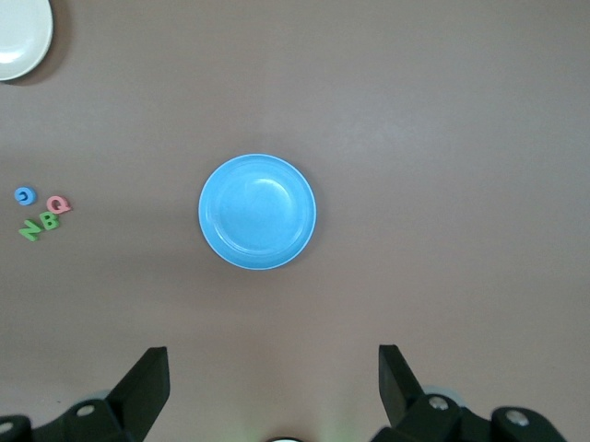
<question>Camera-to-spot at (x=285, y=283) range?</question>
<answer>64.4 centimetres from the camera.</answer>
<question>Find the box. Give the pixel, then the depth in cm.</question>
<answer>I don't see any box in this image.</answer>
<question>What's the z-distance of the spot at (x=151, y=128) from the camera?</question>
<answer>Roughly 60.6 centimetres from the viewpoint.</answer>
